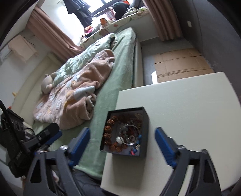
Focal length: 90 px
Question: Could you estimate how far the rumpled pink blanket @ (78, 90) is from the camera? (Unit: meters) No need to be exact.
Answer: The estimated depth of the rumpled pink blanket @ (78, 90) from the camera is 0.39 meters.

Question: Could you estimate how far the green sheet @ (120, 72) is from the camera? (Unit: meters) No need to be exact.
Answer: The estimated depth of the green sheet @ (120, 72) from the camera is 0.47 meters.

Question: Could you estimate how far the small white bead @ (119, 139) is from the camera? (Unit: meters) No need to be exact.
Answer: The estimated depth of the small white bead @ (119, 139) from the camera is 0.22 meters.

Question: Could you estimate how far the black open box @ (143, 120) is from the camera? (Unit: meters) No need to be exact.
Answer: The estimated depth of the black open box @ (143, 120) from the camera is 0.20 meters.

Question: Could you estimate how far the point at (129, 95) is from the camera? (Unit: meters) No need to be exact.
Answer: The estimated depth of the point at (129, 95) from the camera is 0.34 meters.

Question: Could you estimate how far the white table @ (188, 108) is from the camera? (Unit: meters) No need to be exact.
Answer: The estimated depth of the white table @ (188, 108) from the camera is 0.21 meters.

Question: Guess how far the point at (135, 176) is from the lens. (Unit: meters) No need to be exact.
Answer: Seen from the camera, the point at (135, 176) lies at a depth of 0.18 meters.

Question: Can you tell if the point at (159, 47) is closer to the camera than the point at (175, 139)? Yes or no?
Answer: No

